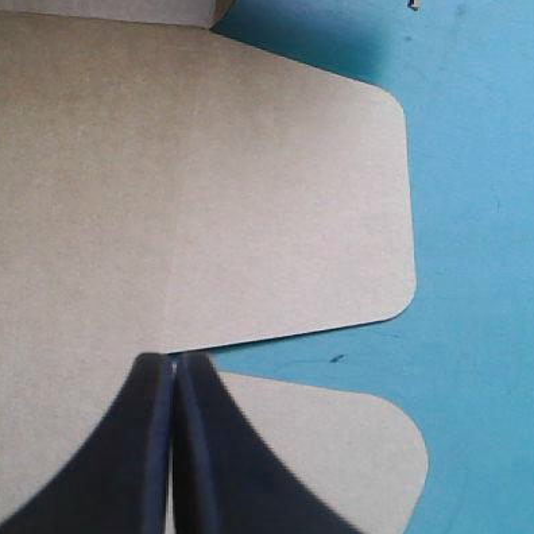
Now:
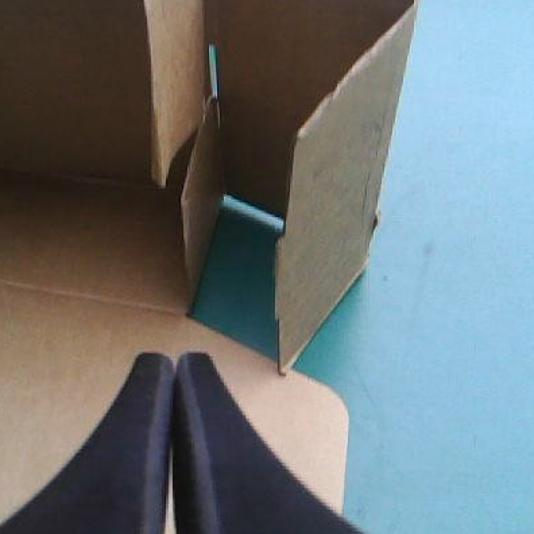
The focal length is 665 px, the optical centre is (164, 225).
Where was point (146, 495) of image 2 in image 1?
on the gripper
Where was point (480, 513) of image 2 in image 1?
[499, 276]
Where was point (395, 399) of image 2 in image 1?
[411, 162]
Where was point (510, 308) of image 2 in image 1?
out of view
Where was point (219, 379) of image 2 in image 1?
on the gripper
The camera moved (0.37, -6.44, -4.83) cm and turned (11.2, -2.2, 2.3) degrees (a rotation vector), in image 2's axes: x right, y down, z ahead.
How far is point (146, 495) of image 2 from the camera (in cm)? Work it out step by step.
Same point in image 1: it moves with the camera, so can't triangulate
Depth by eye: about 7.5 cm
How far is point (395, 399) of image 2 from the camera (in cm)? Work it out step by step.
Same point in image 1: (411, 162)
Lens distortion: small
Without the rotation = (411, 162) rotated by (-11.2, 2.2, -2.3) degrees = (440, 282)
Shift in y = 282 - 399 = -117 px
Pixels from centre = 282 - 225 = 57 px
Depth = (focal length * move down - pixels from centre * move ahead) / shift = (665 * (-6.44) - 57 * (-4.83)) / (-117) = (-4282.6 - (-275.31)) / (-117) = -4007.29 / (-117) = 34.3 cm
